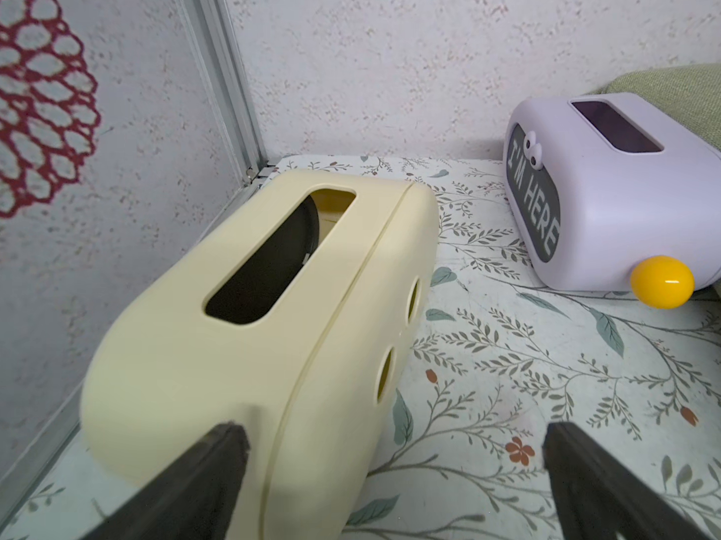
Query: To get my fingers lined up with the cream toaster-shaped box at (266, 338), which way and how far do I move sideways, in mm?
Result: left by 48 millimetres
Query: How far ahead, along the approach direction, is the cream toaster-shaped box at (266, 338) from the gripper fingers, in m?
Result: around 0.029 metres
